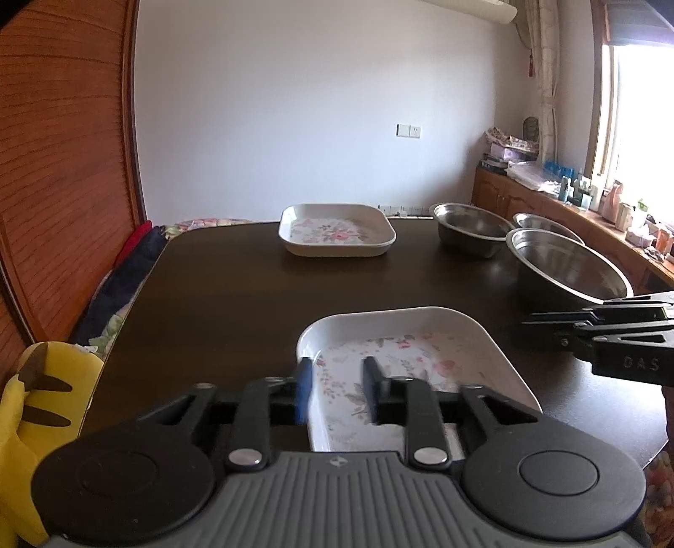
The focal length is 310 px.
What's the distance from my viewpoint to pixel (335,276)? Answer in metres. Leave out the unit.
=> 0.339
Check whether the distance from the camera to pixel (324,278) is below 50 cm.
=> yes
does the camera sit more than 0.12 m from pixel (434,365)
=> yes
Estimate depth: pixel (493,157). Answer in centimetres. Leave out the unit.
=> 192.6
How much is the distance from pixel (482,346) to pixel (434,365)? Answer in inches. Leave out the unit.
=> 1.7
